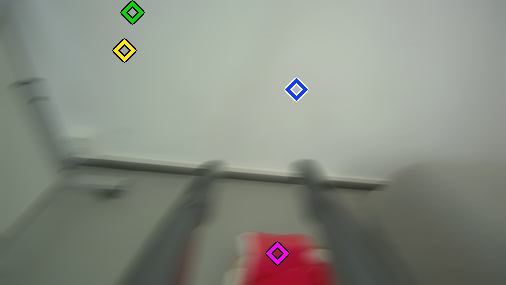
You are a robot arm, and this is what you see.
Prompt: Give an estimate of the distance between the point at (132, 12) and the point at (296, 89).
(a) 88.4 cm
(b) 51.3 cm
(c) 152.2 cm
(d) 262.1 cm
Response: b

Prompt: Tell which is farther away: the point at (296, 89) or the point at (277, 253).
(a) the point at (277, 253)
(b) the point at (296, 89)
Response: b

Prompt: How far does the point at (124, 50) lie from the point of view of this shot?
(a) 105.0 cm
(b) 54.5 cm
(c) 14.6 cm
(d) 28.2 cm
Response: b

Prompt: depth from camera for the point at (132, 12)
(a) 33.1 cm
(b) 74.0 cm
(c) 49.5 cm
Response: c

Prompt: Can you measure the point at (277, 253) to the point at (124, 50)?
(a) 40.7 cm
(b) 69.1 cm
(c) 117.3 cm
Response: b

